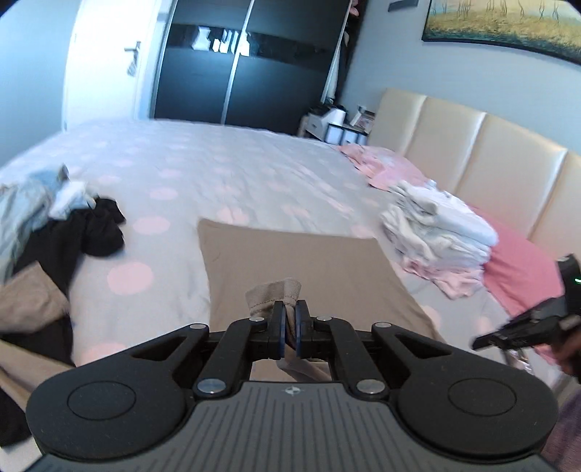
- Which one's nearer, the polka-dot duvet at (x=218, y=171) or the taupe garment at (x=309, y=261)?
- the taupe garment
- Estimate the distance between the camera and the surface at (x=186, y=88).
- 203.8 centimetres
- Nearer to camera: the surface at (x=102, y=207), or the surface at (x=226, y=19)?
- the surface at (x=102, y=207)
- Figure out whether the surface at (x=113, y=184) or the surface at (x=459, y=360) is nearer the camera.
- the surface at (x=459, y=360)
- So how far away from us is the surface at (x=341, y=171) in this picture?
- 118.3 centimetres
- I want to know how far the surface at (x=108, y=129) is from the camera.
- 102.7 centimetres
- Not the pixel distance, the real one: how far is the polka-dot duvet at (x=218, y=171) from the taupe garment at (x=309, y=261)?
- 48.1 centimetres
